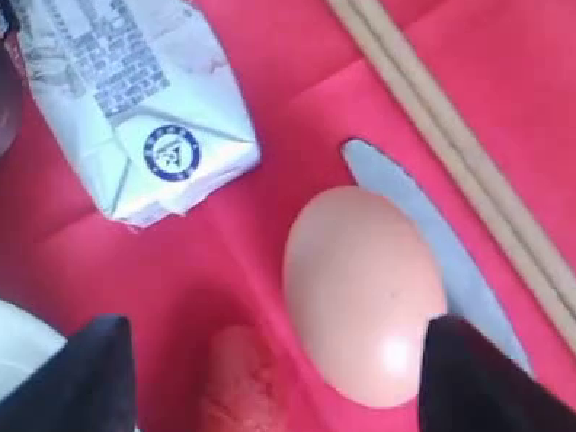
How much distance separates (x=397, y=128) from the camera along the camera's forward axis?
0.215 metres

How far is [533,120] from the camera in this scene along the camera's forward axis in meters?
0.212

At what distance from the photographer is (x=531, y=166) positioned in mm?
211

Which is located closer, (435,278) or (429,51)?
(435,278)

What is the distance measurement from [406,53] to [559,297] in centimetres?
8.4

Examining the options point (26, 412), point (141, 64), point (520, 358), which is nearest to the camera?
point (26, 412)

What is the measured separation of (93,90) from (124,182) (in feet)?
0.079

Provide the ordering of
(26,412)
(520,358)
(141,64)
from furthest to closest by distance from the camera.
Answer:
(520,358) > (141,64) > (26,412)

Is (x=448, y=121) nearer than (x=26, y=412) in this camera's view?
No

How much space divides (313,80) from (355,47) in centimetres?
1.6

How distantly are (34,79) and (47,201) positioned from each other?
51mm

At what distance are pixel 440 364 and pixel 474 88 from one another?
124 millimetres

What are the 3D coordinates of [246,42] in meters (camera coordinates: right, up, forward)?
(-0.013, 0.054, 0.219)

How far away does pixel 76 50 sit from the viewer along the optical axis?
0.576ft

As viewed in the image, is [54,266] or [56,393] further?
[54,266]

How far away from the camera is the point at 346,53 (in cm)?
21.7

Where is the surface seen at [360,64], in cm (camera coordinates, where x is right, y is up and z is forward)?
(2.2, 4.6, 21.7)

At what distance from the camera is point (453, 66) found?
21.3 cm

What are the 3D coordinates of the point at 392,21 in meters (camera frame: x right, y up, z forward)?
(0.031, 0.059, 0.214)

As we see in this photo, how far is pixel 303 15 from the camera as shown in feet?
0.716

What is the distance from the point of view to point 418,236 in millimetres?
191

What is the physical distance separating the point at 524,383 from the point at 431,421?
0.92 inches

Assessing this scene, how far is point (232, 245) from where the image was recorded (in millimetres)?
217
